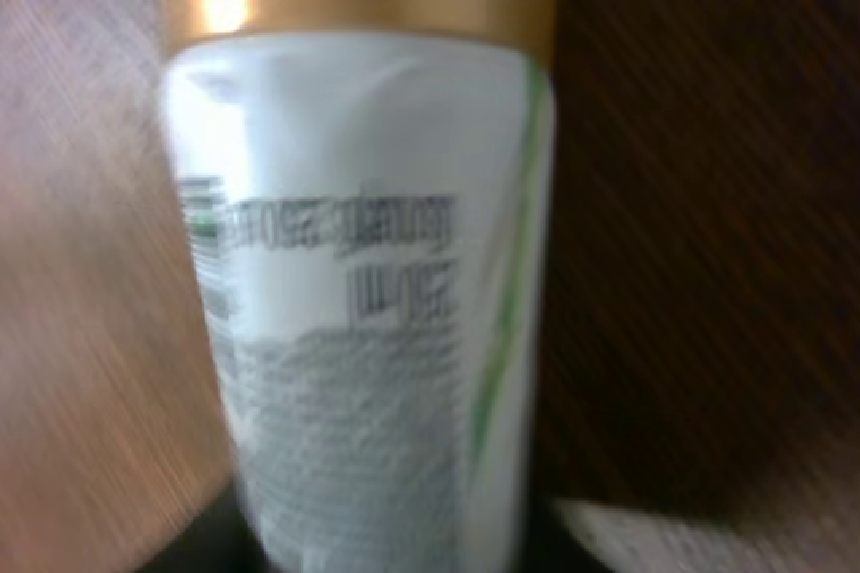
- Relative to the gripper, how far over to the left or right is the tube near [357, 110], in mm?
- left 2 millimetres
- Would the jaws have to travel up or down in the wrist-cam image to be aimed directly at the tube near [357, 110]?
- up
